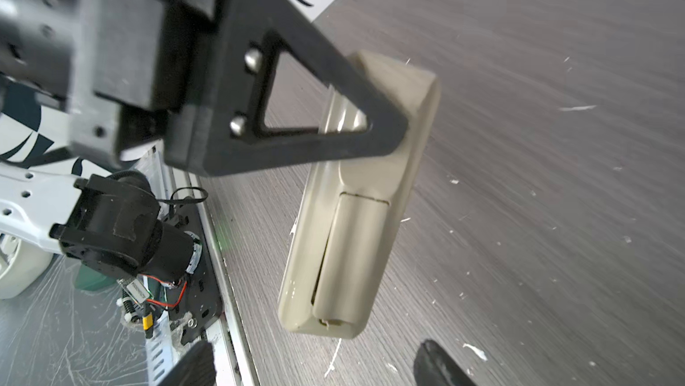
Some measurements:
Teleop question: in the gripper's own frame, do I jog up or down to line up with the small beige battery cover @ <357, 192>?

It's up.

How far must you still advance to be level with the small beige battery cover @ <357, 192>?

52 mm from the fingertips.

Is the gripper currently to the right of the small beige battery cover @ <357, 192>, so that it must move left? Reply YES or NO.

NO

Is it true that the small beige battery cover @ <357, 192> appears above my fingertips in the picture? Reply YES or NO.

YES.

